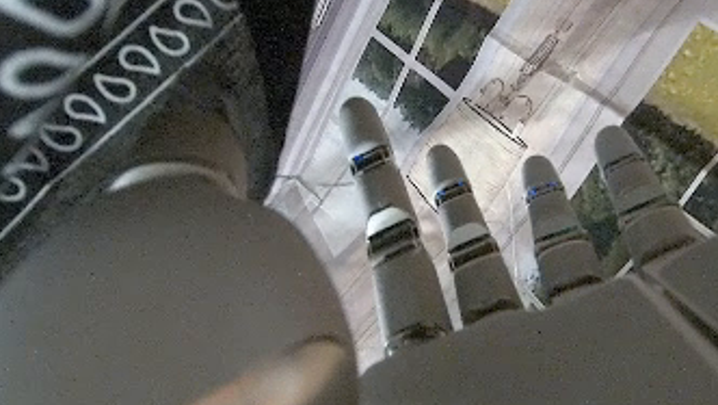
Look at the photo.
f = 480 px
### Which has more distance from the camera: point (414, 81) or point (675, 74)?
point (414, 81)

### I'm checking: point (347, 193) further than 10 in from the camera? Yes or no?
Yes.

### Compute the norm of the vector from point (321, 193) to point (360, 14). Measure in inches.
9

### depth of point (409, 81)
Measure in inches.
24

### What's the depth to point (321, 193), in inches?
27

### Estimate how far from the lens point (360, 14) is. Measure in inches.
26

